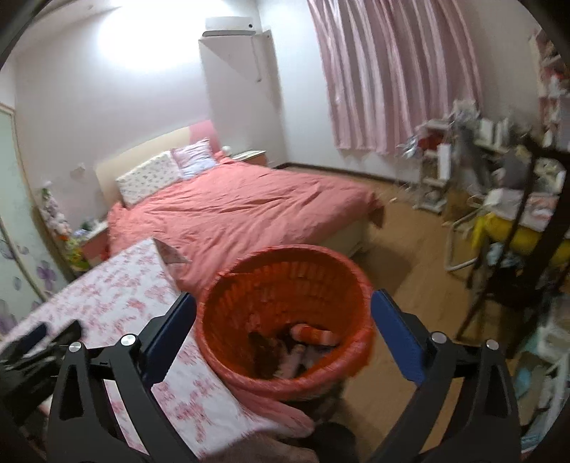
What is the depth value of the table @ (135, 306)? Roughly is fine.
32 cm.
